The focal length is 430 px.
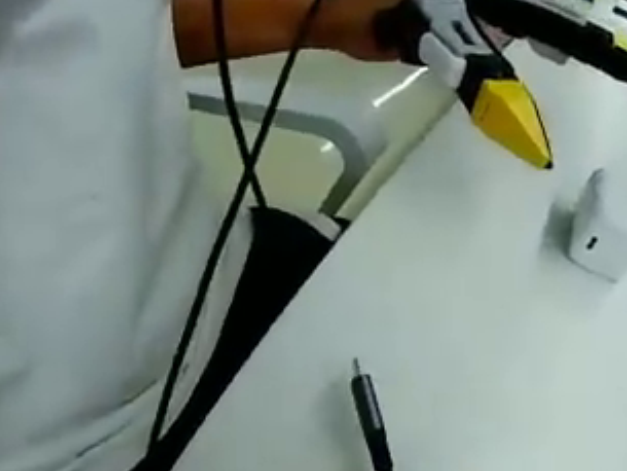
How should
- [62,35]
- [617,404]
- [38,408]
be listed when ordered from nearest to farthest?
1. [617,404]
2. [62,35]
3. [38,408]

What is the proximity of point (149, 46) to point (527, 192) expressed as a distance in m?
0.240

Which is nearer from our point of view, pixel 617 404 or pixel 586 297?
pixel 617 404

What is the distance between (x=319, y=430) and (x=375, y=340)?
43 mm

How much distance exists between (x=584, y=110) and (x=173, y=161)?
1.137 feet

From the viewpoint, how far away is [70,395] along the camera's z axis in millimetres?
217

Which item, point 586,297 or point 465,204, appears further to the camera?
point 465,204

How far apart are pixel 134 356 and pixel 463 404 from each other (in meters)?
0.196

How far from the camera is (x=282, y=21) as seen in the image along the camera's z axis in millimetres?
316

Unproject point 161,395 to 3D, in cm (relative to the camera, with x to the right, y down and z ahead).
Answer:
(-10.3, 10.0, 25.9)

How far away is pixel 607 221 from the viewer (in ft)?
0.557

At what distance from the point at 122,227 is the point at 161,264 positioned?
1.80 inches

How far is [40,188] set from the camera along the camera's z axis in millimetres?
186

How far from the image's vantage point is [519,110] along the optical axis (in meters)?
0.187

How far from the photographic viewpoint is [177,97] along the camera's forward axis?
0.916 ft

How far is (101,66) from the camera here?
0.198 metres

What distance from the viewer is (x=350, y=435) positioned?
137 millimetres

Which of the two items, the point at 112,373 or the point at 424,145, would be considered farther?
the point at 424,145

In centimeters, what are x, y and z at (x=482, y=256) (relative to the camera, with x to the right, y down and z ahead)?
(8.0, 0.9, 19.7)

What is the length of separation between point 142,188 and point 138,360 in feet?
0.341

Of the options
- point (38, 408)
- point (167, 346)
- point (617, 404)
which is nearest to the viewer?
point (617, 404)

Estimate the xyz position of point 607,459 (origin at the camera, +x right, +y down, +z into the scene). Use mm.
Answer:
(111, 84, 121)

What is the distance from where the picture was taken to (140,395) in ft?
0.828
